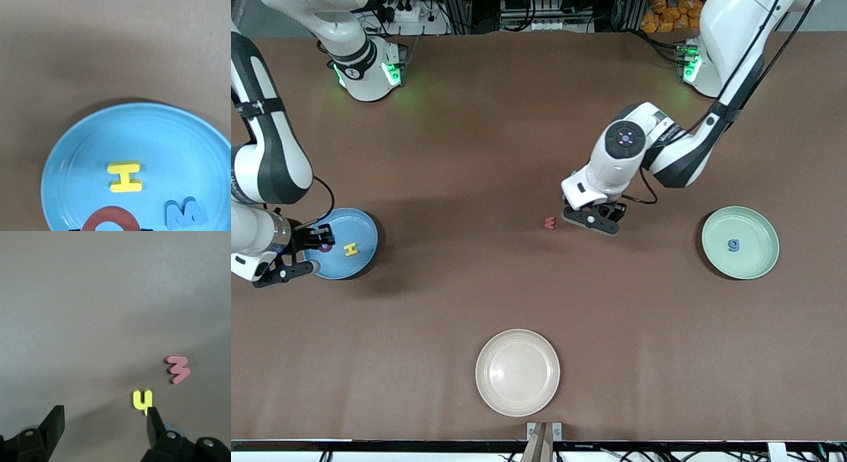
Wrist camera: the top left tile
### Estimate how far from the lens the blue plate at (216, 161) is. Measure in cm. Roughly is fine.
From the lens, the blue plate at (216, 161) is about 26 cm away.

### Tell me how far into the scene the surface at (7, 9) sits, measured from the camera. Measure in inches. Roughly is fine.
From where the picture was taken, the surface at (7, 9) is about 10 in away.

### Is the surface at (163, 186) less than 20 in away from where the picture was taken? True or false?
True.

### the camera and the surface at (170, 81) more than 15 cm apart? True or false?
True.

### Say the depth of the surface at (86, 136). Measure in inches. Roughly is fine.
The depth of the surface at (86, 136) is 10 in.

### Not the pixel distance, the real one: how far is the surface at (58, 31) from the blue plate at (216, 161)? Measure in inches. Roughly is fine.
The distance from the surface at (58, 31) to the blue plate at (216, 161) is 7 in.

